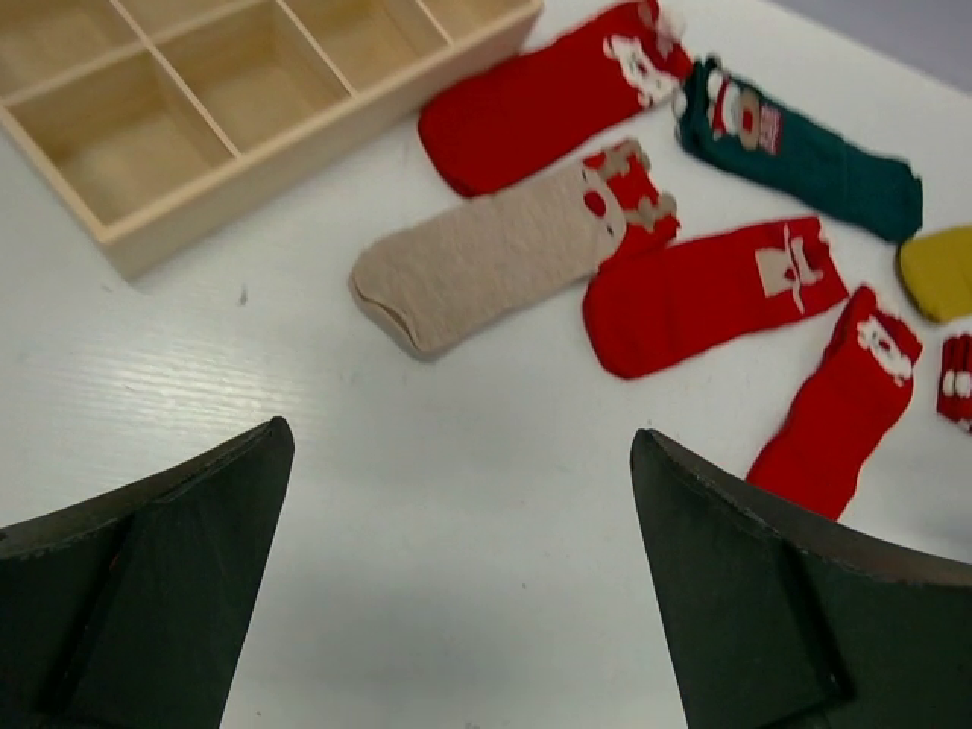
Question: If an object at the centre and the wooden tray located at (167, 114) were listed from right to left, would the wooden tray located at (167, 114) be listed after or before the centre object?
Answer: after

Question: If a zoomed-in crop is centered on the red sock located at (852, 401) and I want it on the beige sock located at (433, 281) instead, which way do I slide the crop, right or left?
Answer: left

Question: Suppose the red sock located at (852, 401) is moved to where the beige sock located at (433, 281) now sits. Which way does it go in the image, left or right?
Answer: left

